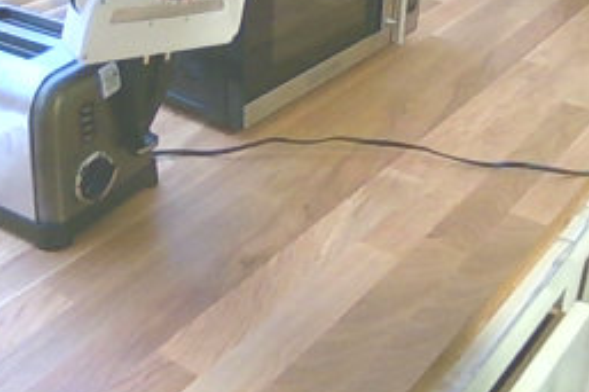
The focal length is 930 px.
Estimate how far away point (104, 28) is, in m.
0.851
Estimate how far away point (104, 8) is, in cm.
84.0
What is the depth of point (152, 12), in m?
0.885
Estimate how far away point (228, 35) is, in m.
0.965
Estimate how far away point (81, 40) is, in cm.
84.2
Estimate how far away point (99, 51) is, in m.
0.859
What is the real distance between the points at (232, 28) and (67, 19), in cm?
18.9
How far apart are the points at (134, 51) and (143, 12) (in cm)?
3.9
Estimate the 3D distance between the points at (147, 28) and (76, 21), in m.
0.075
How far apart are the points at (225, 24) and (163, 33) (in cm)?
8.1
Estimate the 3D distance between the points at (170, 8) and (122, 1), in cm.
6.3
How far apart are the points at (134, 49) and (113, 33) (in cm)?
3.3
